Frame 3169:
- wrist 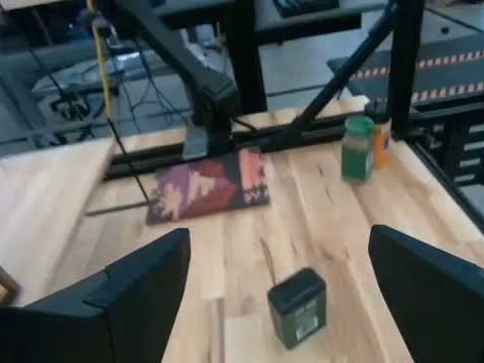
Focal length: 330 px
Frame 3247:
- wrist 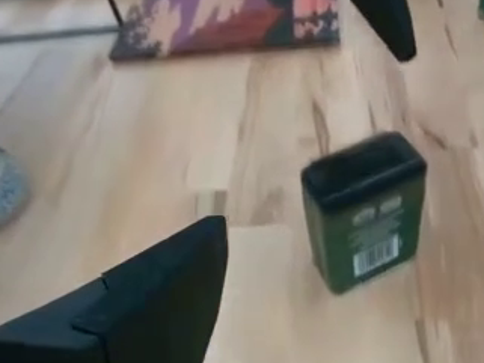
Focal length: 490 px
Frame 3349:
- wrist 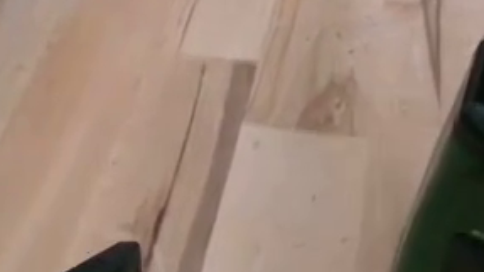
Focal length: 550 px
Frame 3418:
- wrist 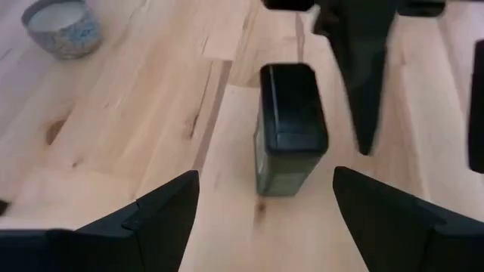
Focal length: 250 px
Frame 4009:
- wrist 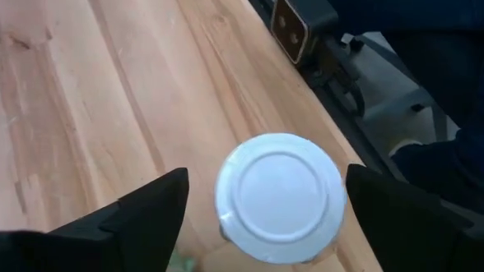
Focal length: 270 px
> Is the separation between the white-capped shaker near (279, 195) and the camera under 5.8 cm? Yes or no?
No.
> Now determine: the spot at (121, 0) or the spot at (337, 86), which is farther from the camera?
spot at (121, 0)
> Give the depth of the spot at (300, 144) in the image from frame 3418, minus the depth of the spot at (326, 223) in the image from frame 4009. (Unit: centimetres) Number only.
3
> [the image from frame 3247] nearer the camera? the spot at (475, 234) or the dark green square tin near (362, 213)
dark green square tin near (362, 213)
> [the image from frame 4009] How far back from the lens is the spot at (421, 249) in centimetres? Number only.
7
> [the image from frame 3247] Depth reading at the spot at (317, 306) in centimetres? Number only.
28
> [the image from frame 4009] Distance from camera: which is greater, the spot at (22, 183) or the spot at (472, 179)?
spot at (472, 179)
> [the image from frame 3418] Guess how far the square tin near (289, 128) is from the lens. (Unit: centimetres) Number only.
12
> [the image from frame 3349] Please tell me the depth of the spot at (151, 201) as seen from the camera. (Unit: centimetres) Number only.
18
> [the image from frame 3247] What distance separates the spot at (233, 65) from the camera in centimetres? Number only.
44
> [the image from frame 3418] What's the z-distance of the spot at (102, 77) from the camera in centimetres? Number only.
24
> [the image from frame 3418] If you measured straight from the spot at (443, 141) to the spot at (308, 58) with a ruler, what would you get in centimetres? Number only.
15
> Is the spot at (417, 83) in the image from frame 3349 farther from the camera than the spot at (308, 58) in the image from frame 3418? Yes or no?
No.
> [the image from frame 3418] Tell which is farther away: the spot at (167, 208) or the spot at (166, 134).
spot at (166, 134)
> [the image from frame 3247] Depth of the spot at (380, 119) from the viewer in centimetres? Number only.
36
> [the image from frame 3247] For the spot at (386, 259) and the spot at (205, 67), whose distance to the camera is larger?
spot at (205, 67)
